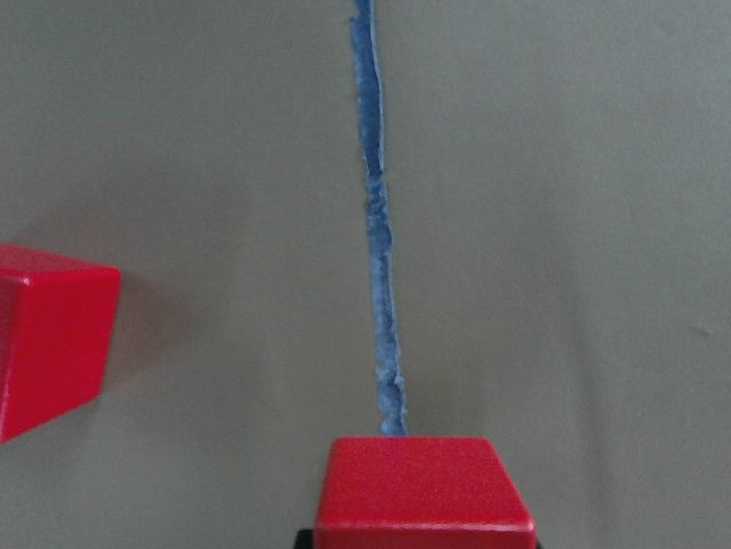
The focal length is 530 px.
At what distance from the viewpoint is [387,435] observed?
0.623 ft

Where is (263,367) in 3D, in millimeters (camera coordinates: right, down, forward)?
(-38, 35, 192)

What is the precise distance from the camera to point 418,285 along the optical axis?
7.37 inches

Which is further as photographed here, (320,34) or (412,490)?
(320,34)

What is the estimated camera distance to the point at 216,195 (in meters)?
0.191

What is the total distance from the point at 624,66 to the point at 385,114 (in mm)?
83

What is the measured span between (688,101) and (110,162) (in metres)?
0.204

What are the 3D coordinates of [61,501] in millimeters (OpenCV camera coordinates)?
(-116, 87, 200)

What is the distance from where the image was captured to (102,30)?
0.627ft

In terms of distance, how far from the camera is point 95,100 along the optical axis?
0.631ft

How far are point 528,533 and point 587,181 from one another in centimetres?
11.8

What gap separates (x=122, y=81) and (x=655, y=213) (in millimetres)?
194

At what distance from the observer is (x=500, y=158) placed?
183mm

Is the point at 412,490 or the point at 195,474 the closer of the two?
the point at 412,490

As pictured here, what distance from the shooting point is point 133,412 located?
19.7 cm

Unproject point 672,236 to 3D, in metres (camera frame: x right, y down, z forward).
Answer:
(0.105, -0.013, 0.181)

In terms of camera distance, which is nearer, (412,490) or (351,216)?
(412,490)

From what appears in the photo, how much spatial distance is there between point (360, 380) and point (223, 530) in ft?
0.251

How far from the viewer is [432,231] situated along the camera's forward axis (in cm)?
18.6

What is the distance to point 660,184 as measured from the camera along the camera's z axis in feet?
0.591
